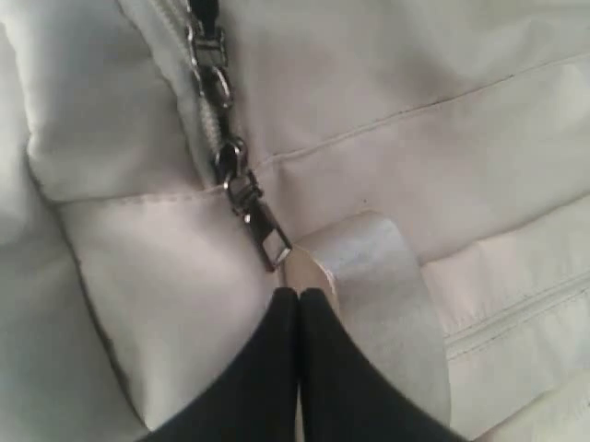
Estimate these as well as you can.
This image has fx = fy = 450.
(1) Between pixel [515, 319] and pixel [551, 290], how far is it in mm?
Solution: around 28 mm
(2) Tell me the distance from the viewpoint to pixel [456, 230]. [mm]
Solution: around 227 mm
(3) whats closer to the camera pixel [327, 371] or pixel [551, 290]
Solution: pixel [327, 371]
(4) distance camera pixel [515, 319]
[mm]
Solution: around 228 mm
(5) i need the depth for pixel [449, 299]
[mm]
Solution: around 219 mm
